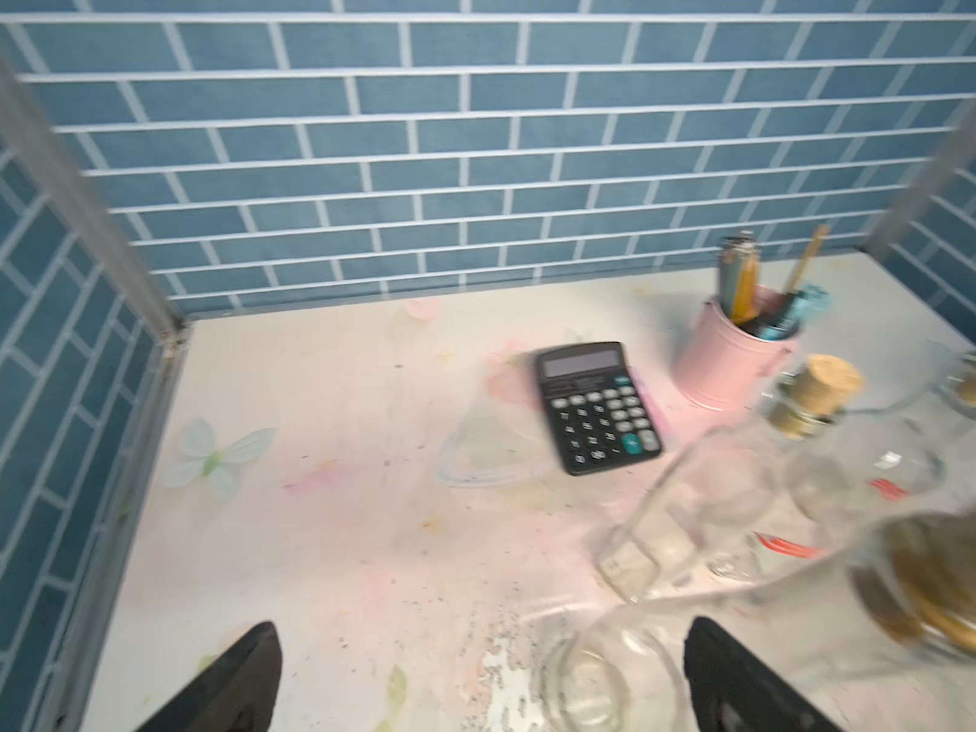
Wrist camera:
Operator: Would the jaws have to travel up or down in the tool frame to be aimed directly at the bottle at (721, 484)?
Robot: Move the gripper down.
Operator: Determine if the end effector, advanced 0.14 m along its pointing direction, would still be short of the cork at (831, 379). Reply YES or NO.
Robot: NO
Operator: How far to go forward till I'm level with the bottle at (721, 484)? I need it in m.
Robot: 0.126 m in the pointing direction.
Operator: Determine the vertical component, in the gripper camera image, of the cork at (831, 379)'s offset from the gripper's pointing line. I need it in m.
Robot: 0.010 m up in the wrist view.
